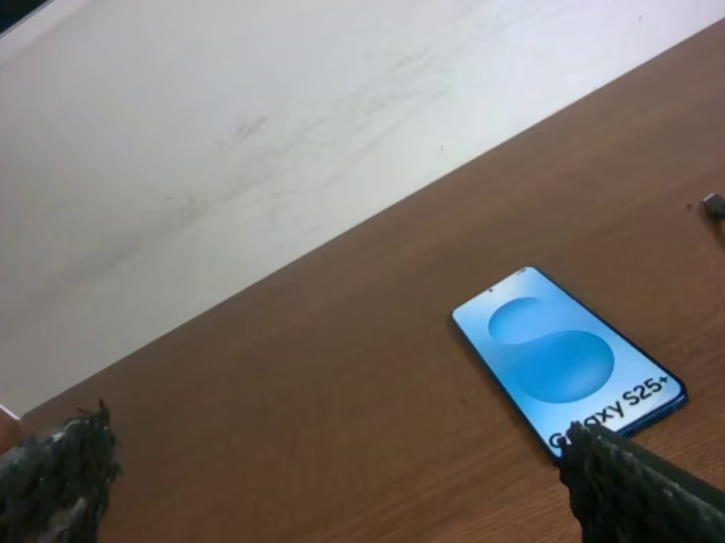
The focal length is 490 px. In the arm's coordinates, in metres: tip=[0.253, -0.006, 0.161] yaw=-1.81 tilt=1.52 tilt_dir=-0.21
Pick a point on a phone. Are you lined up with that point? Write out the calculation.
Phone: at (574, 371)
Spot straight below the gripper: below the picture
Gap right in the picture ≈ 0.057 m
Gap up in the picture ≈ 0.153 m
Picture right, in the arm's axes = (cos(yaw), sin(yaw)) = (cos(-1.81), sin(-1.81)) = (-0.237, -0.972)
Picture up, in the arm's axes = (-sin(yaw), cos(yaw)) = (0.972, -0.237)
Move = gap right × picture right + gap up × picture up = 0.057 × (-0.237, -0.972) + 0.153 × (0.972, -0.237) = (0.135, -0.092) m
Goal = tip + move = (0.253, -0.006) + (0.135, -0.092) = (0.388, -0.098) m
Distance to move = √(0.135² + (-0.092)²) = 0.163 m
Lined up (within 0.02 m)? 0.163 ≥ 0.02, so no
